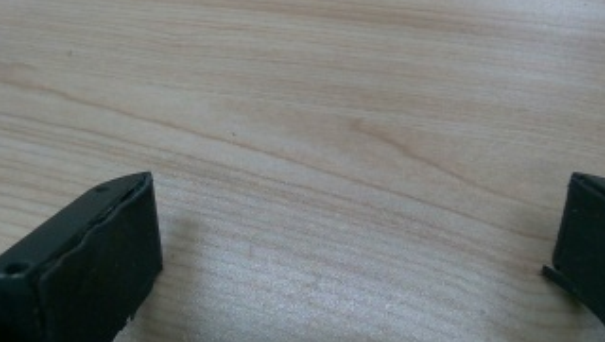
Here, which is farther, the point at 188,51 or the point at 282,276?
the point at 188,51

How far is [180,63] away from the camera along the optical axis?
0.408ft

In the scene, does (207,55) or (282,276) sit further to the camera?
(207,55)

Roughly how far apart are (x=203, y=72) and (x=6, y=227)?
2.52 inches

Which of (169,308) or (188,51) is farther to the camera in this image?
(188,51)

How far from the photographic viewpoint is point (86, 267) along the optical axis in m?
0.063

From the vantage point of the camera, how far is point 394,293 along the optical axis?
0.092 m

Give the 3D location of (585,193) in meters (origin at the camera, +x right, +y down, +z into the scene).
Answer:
(0.051, 0.004, 0.072)

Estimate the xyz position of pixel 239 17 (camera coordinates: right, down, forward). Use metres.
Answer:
(-0.020, -0.049, 0.132)

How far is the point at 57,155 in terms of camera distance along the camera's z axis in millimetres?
112

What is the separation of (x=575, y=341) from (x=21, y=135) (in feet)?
0.481

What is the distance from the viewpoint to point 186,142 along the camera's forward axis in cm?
11.2

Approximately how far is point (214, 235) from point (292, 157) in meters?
0.028

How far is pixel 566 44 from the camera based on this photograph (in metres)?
0.121

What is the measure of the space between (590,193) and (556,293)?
3.1 cm

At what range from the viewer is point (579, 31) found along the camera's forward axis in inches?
4.86

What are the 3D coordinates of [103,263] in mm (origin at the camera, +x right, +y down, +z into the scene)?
(-32, 15, 67)

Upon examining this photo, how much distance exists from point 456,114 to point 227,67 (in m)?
0.068

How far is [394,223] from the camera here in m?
0.099

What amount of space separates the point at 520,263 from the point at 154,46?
0.389ft

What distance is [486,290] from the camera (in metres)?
0.091
